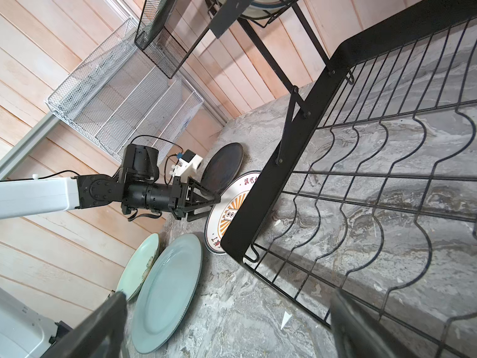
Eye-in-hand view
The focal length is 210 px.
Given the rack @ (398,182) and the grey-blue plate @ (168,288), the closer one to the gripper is the rack.
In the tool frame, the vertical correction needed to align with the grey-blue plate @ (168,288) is 316 mm down.
